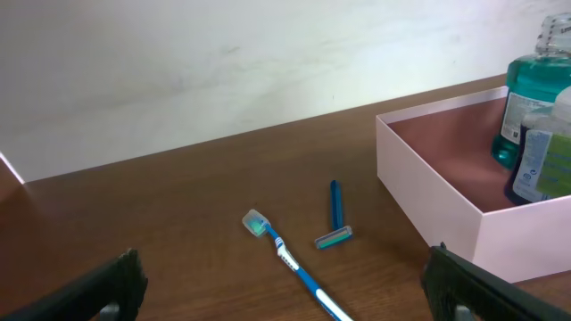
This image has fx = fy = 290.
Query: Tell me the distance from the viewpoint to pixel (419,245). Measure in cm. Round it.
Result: about 29 cm
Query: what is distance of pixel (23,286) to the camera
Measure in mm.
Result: about 353 mm
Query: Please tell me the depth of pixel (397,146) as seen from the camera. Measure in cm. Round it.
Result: about 31 cm
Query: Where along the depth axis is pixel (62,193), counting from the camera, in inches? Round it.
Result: about 22 in
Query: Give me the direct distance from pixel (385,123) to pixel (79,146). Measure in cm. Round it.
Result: about 61 cm
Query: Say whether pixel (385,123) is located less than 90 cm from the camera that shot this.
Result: yes
